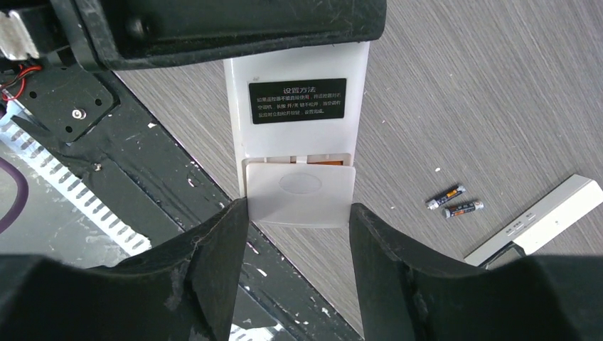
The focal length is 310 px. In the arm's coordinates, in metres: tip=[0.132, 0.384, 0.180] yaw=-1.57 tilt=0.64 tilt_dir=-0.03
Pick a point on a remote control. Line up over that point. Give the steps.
Remote control: pixel (296, 135)
Going straight down, the gripper lands at: (296, 206)
Offset right in the picture ≈ 0.000 m
Offset up in the picture ≈ 0.036 m
Picture right, in the arm's axes = (cos(yaw), sin(yaw)) = (cos(-1.57), sin(-1.57)) = (0.001, -1.000)
Picture up, in the arm's axes = (-sin(yaw), cos(yaw)) = (1.000, 0.001)
Move = offset right × picture right + offset up × picture up = 0.000 × (0.001, -1.000) + 0.036 × (1.000, 0.001) = (0.036, 0.000) m
Target = tip + move = (0.132, 0.384) + (0.036, 0.000) = (0.168, 0.384) m
Length of the move = √(0.036² + 0.000²) = 0.036 m
Lined up to begin with (within 0.02 m)? 0.036 ≥ 0.02, so no
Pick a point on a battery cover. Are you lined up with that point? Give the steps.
Battery cover: pixel (299, 192)
Going straight down, the gripper lands at: (296, 206)
Offset right in the picture ≈ 0.001 m
Offset up in the picture ≈ 0.008 m
Picture right, in the arm's axes = (cos(yaw), sin(yaw)) = (cos(-1.57), sin(-1.57)) = (0.001, -1.000)
Picture up, in the arm's axes = (-sin(yaw), cos(yaw)) = (1.000, 0.001)
Move = offset right × picture right + offset up × picture up = 0.001 × (0.001, -1.000) + 0.008 × (1.000, 0.001) = (0.008, -0.001) m
Target = tip + move = (0.132, 0.384) + (0.008, -0.001) = (0.140, 0.383) m
Length of the move = √(0.008² + (-0.001)²) = 0.008 m
Lined up (within 0.02 m)? 0.008 < 0.02, so yes
